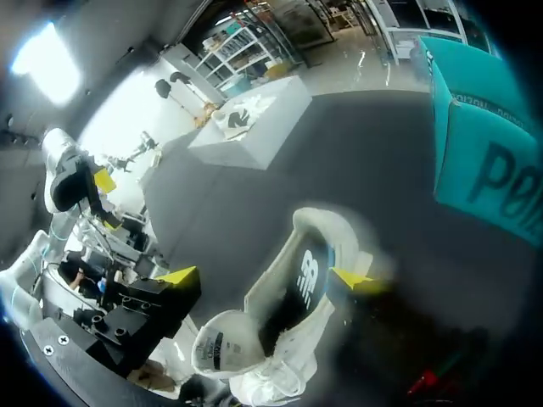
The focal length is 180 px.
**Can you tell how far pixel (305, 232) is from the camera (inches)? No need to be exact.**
Approximately 7 in

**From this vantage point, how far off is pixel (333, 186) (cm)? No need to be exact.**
Approximately 29 cm

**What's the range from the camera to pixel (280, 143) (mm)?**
Approximately 426 mm

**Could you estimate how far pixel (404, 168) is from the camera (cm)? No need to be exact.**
Approximately 22 cm

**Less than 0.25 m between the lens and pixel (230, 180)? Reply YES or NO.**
NO

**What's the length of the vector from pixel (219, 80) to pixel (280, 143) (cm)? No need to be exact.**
Approximately 507 cm

